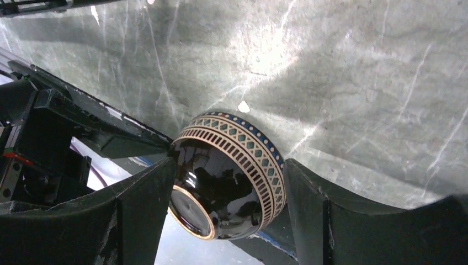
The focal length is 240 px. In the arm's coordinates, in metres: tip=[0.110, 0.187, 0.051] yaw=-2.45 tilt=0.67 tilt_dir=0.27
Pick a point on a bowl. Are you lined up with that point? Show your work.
Bowl: pixel (228, 197)
Spot straight below the gripper: (249, 142)
Offset right in the image ≈ 0.002 m
Offset up in the image ≈ -0.028 m
Image right, in the arm's axes = (cos(yaw), sin(yaw)) = (cos(-2.45), sin(-2.45)) = (-0.770, -0.638)
Image up, in the arm's axes = (-sin(yaw), cos(yaw)) = (0.638, -0.770)
Move = offset right · image right + offset up · image up = 0.002 · (-0.770, -0.638) + (-0.028) · (0.638, -0.770) = (-0.019, 0.020) m
Target = tip + move = (0.110, 0.187) + (-0.019, 0.020) = (0.091, 0.207) m
Distance to move = √((-0.019)² + 0.020²) = 0.028 m
Lined up (within 0.02 m)? 0.028 ≥ 0.02, so no
